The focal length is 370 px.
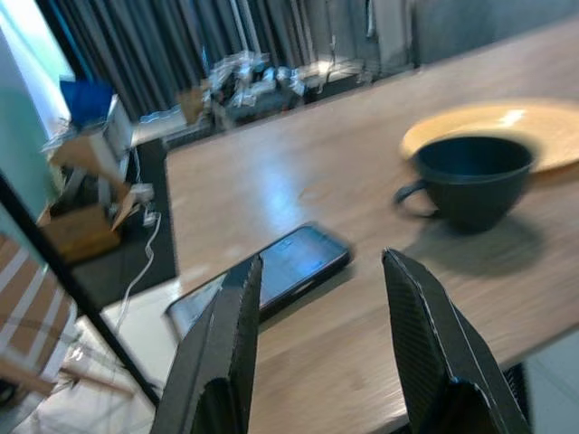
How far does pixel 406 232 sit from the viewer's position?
1.151ft

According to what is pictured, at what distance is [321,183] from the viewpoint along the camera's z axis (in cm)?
48.6

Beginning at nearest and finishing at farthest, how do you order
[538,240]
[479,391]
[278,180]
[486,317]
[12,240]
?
[479,391]
[486,317]
[538,240]
[278,180]
[12,240]

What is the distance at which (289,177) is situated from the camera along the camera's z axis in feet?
1.717

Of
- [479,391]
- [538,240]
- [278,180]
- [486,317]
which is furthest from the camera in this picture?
[278,180]

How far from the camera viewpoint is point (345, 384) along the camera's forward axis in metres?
0.236

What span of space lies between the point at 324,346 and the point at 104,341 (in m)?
0.312

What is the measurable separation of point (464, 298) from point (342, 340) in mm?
96

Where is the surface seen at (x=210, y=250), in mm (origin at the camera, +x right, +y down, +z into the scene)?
(-92, 37, 411)

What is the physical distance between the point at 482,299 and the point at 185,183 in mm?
472

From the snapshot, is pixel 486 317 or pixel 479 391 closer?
pixel 479 391

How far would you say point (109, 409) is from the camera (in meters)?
1.093

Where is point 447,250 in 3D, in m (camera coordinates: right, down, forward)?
(0.134, 0.029, 0.319)

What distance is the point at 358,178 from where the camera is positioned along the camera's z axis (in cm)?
47.1

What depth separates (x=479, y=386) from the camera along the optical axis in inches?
2.51

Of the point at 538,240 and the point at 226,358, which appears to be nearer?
the point at 226,358

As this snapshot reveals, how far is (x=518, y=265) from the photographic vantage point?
286 millimetres

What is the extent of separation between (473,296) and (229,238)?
258 mm

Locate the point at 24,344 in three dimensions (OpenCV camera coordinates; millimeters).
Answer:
(-511, 244, 697)

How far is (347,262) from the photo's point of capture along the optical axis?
319 mm

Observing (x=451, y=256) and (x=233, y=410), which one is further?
(x=451, y=256)

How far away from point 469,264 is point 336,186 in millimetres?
204

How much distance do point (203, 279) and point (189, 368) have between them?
0.307m
